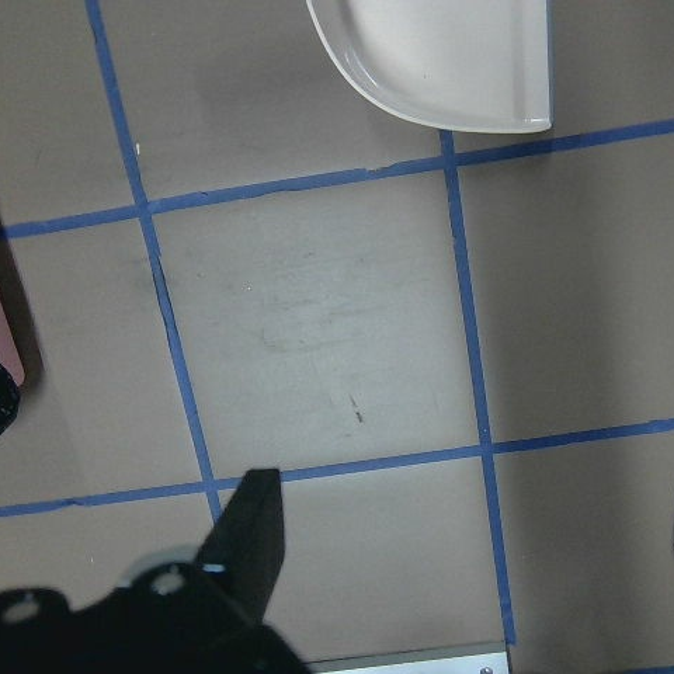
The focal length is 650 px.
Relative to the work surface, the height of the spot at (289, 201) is 0.0 centimeters.
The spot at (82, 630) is 43.5 centimeters above the work surface.
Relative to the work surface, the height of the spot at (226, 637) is 43.6 centimeters.
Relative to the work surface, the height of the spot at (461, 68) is 1.6 centimeters.
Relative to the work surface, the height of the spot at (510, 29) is 1.6 centimeters.
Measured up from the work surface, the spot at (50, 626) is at 43.4 centimeters.
